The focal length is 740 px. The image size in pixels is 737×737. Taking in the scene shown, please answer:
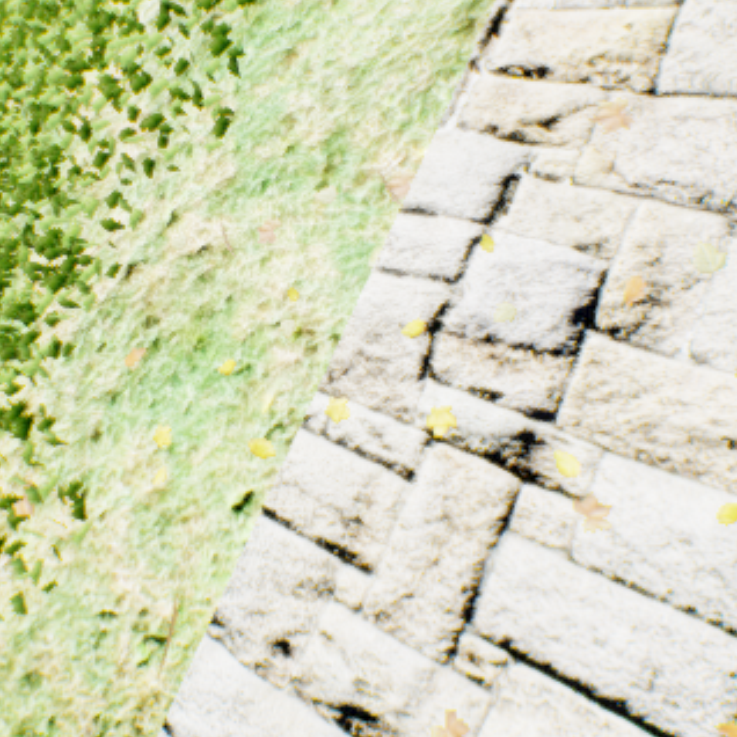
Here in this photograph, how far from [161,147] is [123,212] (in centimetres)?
32

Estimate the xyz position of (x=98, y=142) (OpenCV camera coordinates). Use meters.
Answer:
(-1.24, -1.04, 3.15)

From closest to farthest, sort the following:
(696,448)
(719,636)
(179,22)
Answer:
(719,636), (696,448), (179,22)

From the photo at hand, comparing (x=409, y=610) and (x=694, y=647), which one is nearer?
(x=694, y=647)

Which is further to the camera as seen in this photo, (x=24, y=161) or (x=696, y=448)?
(x=24, y=161)

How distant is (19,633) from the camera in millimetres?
2508

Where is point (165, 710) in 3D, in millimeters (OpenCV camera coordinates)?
(-602, 968, 2238)

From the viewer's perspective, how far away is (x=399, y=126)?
259 cm

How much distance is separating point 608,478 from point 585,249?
61 centimetres

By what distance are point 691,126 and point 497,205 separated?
54 centimetres

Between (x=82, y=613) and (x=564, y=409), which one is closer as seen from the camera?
(x=564, y=409)

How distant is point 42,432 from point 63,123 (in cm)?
153

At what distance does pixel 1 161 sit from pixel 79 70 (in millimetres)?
632

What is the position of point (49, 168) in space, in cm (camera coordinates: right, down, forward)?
(-155, -97, 330)

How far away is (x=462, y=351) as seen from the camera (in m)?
2.18

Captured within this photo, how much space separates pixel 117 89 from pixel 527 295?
223 cm

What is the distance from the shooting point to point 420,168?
2.42 metres

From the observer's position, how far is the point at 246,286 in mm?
2615

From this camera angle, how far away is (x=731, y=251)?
2009 mm

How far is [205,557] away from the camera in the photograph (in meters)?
2.34

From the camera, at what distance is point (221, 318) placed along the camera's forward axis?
261 cm

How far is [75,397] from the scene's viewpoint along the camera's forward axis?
2.76 meters

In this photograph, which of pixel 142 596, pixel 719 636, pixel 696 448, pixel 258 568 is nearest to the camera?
pixel 719 636
